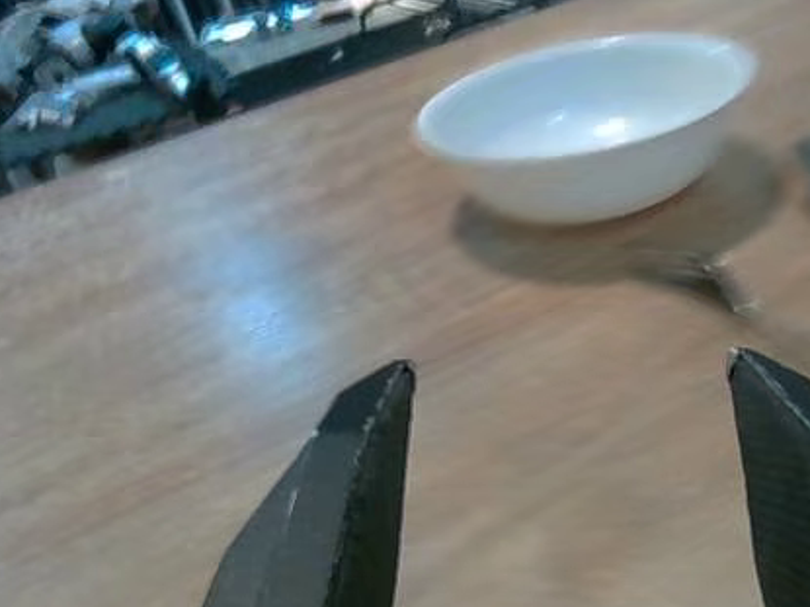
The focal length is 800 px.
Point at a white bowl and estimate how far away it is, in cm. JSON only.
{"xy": [584, 129], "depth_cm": 40.0}
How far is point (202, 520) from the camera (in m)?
0.244
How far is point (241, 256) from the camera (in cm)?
39.6
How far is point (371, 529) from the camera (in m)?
0.078
